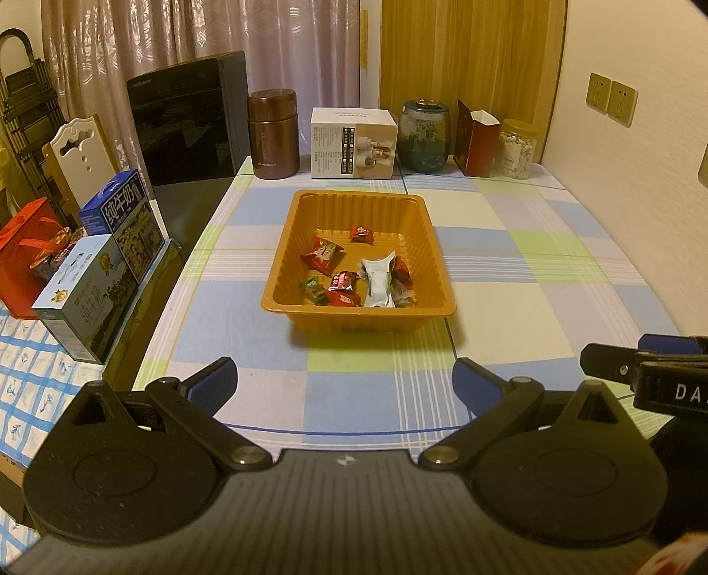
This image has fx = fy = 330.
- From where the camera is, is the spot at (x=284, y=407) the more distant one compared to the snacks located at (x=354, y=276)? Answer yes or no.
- No.
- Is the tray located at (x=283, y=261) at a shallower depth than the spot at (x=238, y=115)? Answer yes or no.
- Yes.
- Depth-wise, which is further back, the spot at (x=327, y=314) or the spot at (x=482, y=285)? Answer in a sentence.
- The spot at (x=482, y=285) is farther.
